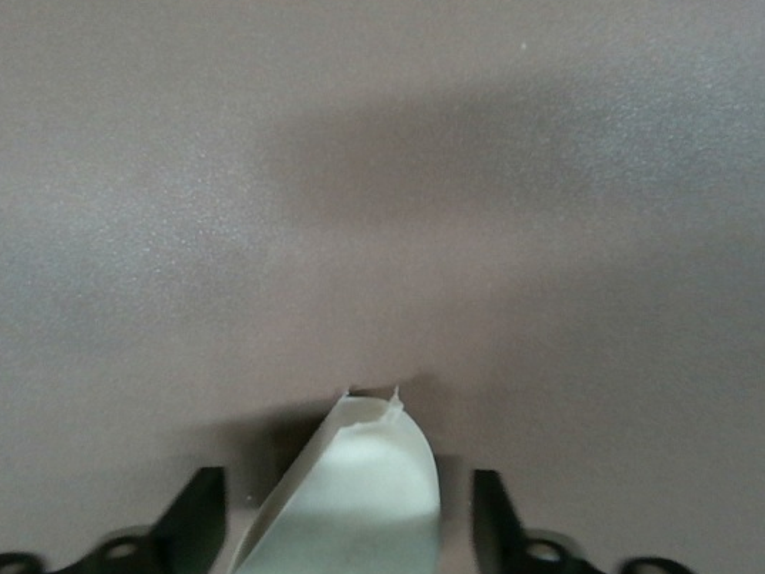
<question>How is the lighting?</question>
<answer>It's dim and uneven, with soft shadows and faint bluish sheen on the surface.</answer>
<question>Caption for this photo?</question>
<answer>A pale, curved object with a ragged tip sits between dark gripper fingers over a plain grey-brown surface.</answer>
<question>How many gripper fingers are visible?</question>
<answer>Two</answer>
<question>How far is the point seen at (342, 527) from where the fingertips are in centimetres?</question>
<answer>Approx. 3.1 cm.</answer>
